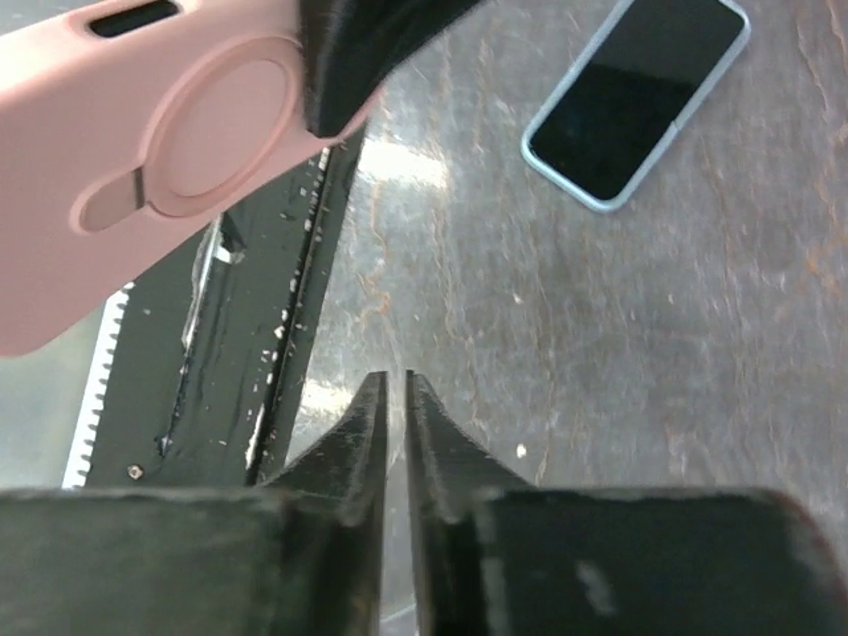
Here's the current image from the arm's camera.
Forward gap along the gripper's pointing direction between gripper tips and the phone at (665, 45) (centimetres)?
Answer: Approximately 27.7 cm.
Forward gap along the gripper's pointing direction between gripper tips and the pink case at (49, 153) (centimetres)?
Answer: Approximately 0.8 cm.
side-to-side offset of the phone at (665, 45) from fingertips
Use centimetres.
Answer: Around 16.9 cm right.
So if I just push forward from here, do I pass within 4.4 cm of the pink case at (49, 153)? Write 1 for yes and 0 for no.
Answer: 0
